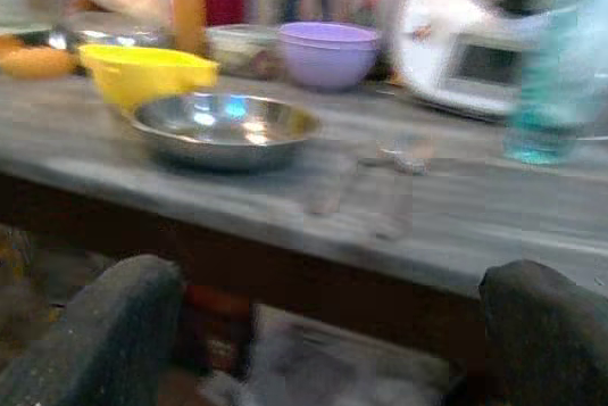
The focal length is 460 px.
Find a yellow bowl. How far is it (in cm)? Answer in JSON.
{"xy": [130, 76], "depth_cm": 41.4}
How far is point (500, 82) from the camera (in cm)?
57.7
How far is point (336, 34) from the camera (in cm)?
70.3
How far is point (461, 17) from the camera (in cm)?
61.6
